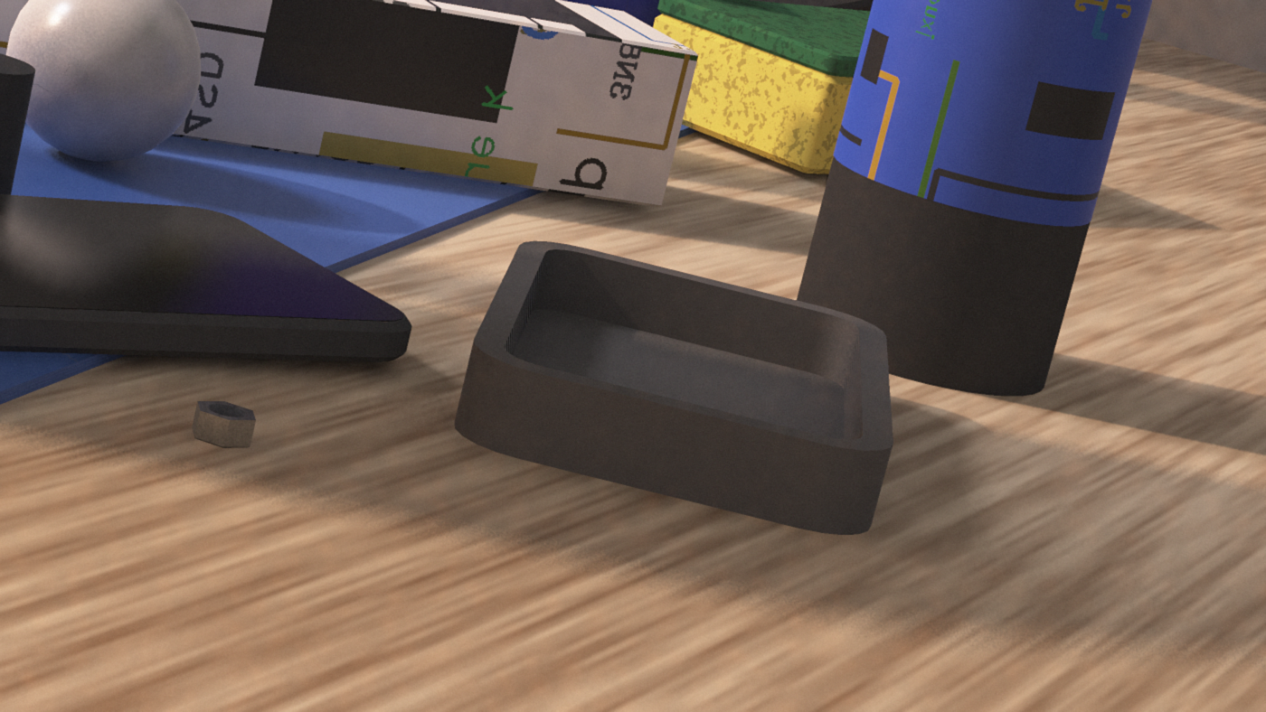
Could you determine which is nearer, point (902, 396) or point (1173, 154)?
point (902, 396)

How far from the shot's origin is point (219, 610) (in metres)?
0.484

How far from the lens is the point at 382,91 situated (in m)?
0.803

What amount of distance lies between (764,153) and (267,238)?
305 millimetres

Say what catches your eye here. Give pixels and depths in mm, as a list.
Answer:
- ball (107, 73): 716 mm
- nut (223, 424): 561 mm

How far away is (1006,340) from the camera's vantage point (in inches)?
29.00

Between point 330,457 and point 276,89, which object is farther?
point 276,89

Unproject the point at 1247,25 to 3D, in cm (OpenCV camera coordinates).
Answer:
(27.7, -14.9, 150.2)

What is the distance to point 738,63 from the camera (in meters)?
0.957

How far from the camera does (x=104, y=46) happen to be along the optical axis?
2.347ft

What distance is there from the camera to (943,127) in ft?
2.373

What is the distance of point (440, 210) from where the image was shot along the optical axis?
0.777m

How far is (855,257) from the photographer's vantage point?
29.05 inches

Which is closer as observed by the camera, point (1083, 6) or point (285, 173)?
point (1083, 6)

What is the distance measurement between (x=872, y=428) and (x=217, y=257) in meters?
0.133

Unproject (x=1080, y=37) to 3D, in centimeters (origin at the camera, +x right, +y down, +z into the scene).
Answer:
(9.7, -6.9, 71.9)

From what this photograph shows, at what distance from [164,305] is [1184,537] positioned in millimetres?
207

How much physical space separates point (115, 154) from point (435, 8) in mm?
105
